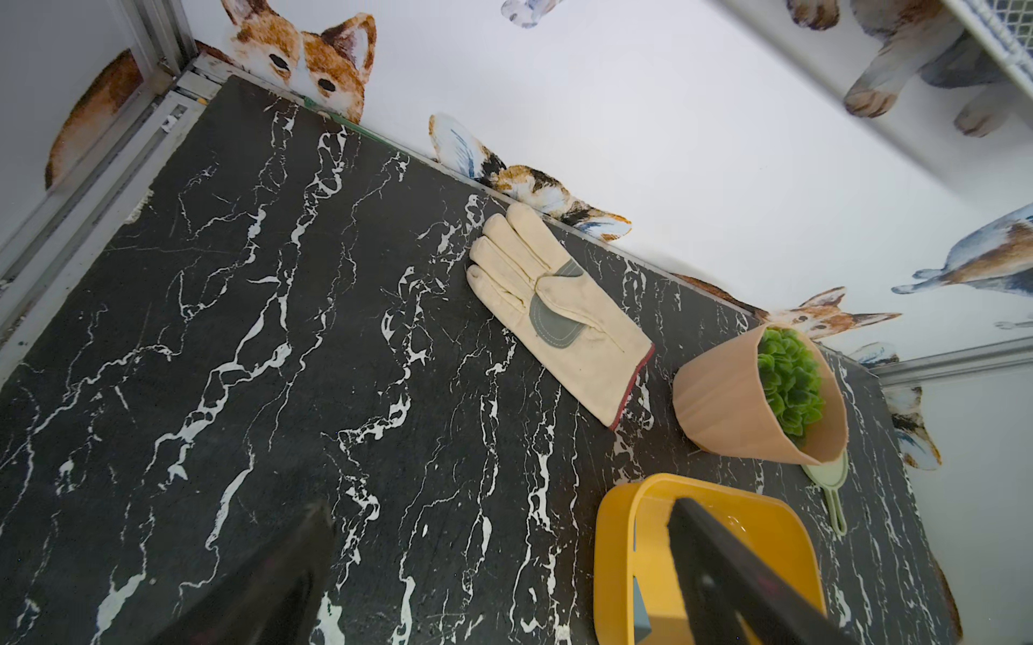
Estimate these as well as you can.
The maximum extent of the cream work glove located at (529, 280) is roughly 242 mm.
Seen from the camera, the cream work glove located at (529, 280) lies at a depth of 410 mm.
